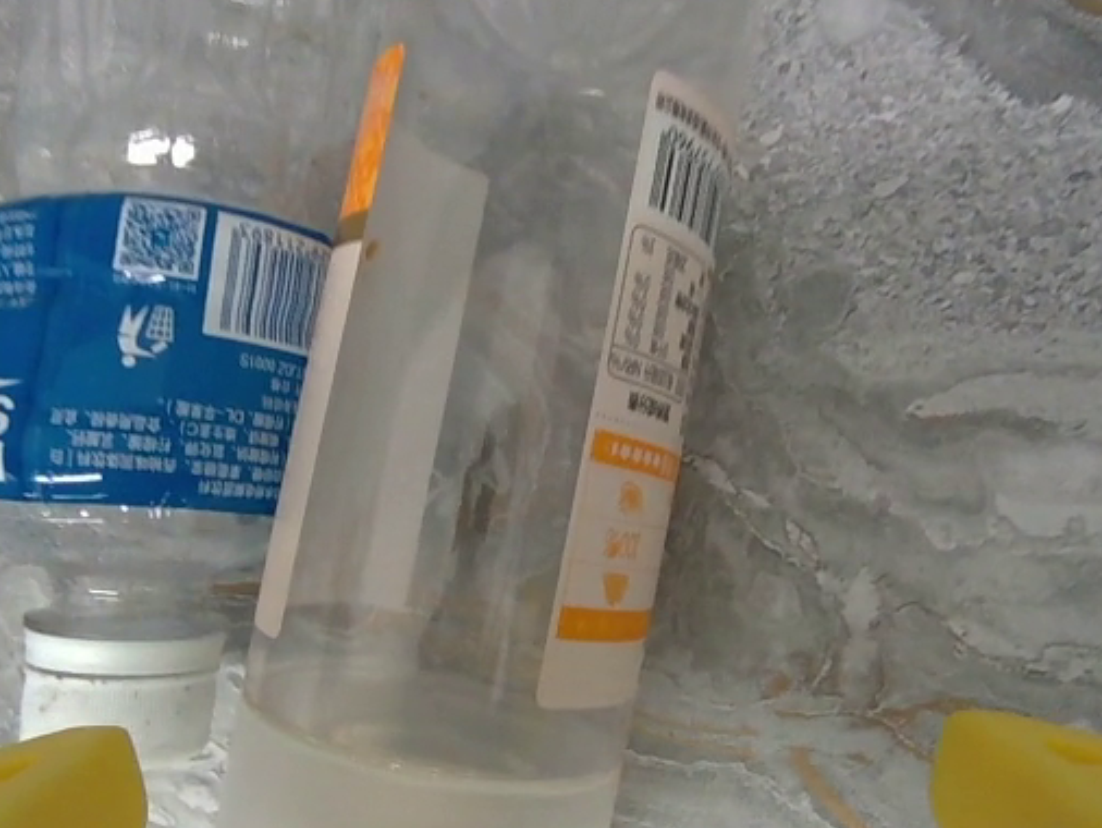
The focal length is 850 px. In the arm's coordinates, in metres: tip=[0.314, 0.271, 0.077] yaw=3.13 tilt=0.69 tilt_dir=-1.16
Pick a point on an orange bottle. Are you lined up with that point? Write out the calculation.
Orange bottle: at (484, 569)
Where the gripper would land if lowered straight down: (578, 736)
Offset right in the picture ≈ -0.009 m
Offset up in the picture ≈ 0.022 m
Picture right, in the arm's axes = (cos(yaw), sin(yaw)) = (cos(3.13), sin(3.13)) = (-1.000, 0.012)
Picture up, in the arm's axes = (-sin(yaw), cos(yaw)) = (-0.012, -1.000)
Move = offset right × picture right + offset up × picture up = -0.009 × (-1.000, 0.012) + 0.022 × (-0.012, -1.000) = (0.009, -0.022) m
Goal = tip + move = (0.314, 0.271) + (0.009, -0.022) = (0.323, 0.249) m
Distance to move = √(0.009² + (-0.022)²) = 0.024 m
Lined up (within 0.02 m)? 0.024 ≥ 0.02, so no
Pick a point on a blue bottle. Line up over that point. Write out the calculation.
Blue bottle: at (133, 351)
Where the gripper would land if lowered straight down: (578, 736)
Offset right in the picture ≈ -0.060 m
Offset up in the picture ≈ 0.053 m
Picture right, in the arm's axes = (cos(yaw), sin(yaw)) = (cos(3.13), sin(3.13)) = (-1.000, 0.012)
Picture up, in the arm's axes = (-sin(yaw), cos(yaw)) = (-0.012, -1.000)
Move = offset right × picture right + offset up × picture up = -0.060 × (-1.000, 0.012) + 0.053 × (-0.012, -1.000) = (0.059, -0.054) m
Goal = tip + move = (0.314, 0.271) + (0.059, -0.054) = (0.373, 0.217) m
Distance to move = √(0.059² + (-0.054)²) = 0.080 m
Lined up already (within 0.02 m)? 0.080 ≥ 0.02, so no
